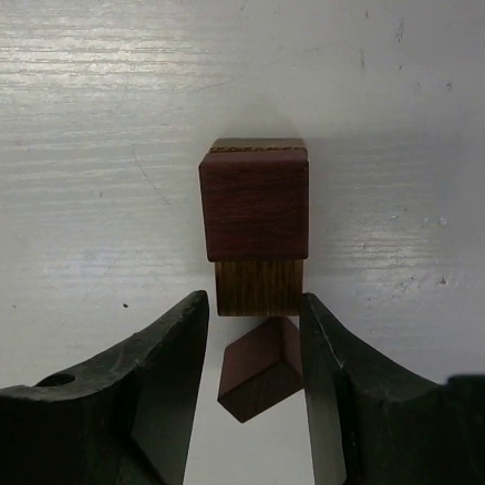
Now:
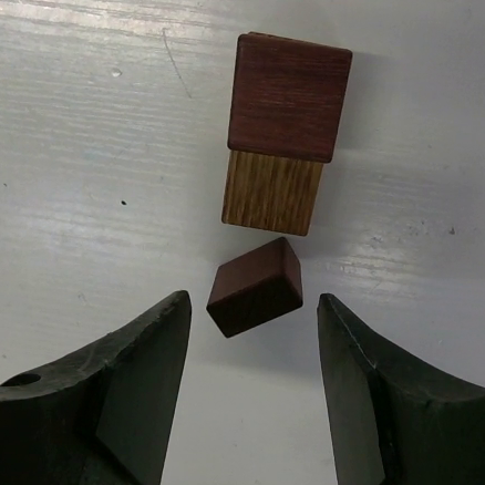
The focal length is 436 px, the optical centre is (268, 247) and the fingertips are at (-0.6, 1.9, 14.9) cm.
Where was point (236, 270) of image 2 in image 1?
[240, 357]
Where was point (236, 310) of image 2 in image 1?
[246, 396]
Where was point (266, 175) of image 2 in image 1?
[251, 270]
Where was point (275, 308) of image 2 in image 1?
[280, 392]
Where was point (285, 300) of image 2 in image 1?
[288, 383]
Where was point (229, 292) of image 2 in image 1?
[237, 382]
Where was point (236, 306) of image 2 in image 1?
[245, 392]
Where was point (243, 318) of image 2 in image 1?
[253, 403]
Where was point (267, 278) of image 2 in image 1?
[270, 366]
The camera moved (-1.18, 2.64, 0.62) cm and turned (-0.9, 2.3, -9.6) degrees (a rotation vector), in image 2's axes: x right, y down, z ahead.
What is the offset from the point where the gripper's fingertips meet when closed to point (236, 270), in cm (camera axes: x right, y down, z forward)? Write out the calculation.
Match in image 1: (240, 357)
Lens distortion: small
Without the rotation = (240, 357) rotated by (0.9, -2.3, 9.6) degrees = (205, 343)
Parallax in y = 343 − 270 = 73 px
Pixels from centre = 343 − 247 = 96 px
Depth = (focal length × move down − pixels from centre × move ahead) / parallax = (436 × 2.64 − 96 × 0.62) / 73 = (1151.04 − 59.52) / 73 = 1091.52 / 73 = 15.0 cm
Right of the camera = (x − centre x) × depth / focal length = (236 − 268) × 15.0 / 436 = -1.1 cm
Down from the camera = (y − centre y) × depth / focal length = (270 − 247) × 15.0 / 436 = 0.8 cm
From the fingertips = (right, down, depth) − fingertips = (-1.1, 0.8, 15.0) − (-0.6, 1.9, 14.9) = (-0.5, -1.1, 0.1) cm
Would the fingertips close on that exact spot? maybe
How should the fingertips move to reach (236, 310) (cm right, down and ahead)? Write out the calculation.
Match in image 1: (246, 396)
Lens distortion: small
Without the rotation = (246, 396) rotated by (0.9, -2.3, 9.6) degrees = (205, 382)
Parallax in y = 382 − 310 = 72 px
Pixels from centre = 382 − 247 = 135 px
Depth = (focal length × move down − pixels from centre × move ahead) / parallax = (436 × 2.64 − 135 × 0.62) / 72 = (1151.04 − 83.7) / 72 = 1067.34 / 72 = 14.8 cm
Right of the camera = (x − centre x) × depth / focal length = (236 − 268) × 14.8 / 436 = -1.1 cm
Down from the camera = (y − centre y) × depth / focal length = (310 − 247) × 14.8 / 436 = 2.1 cm
From the fingertips = (right, down, depth) − fingertips = (-1.1, 2.1, 14.8) − (-0.6, 1.9, 14.9) = (-0.5, 0.2, -0.1) cm
Would the fingertips close on that exact spot? yes
